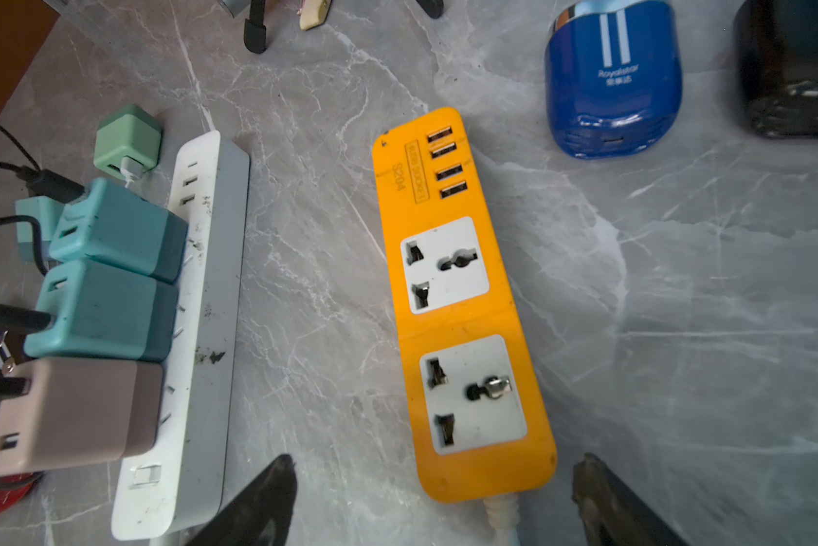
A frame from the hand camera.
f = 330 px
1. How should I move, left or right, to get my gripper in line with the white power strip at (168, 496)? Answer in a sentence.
Aligning the TCP with the white power strip at (168, 496) requires a shift to the left.
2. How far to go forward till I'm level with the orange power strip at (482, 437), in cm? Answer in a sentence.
The forward offset of the orange power strip at (482, 437) from the gripper's fingertips along the gripper's axis is 1.7 centimetres.
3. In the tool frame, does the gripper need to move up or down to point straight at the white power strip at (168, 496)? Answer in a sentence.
For pointing at the white power strip at (168, 496), the required vertical shift in the gripper's frame is down.
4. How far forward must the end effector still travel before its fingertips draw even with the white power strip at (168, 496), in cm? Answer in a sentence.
For the fingertips to be even with the white power strip at (168, 496), the arm must advance 3.1 centimetres.
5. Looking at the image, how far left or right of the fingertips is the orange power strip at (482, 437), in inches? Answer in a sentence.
Taken left-right from the claw, the orange power strip at (482, 437) is located 0.6 inches to the right.
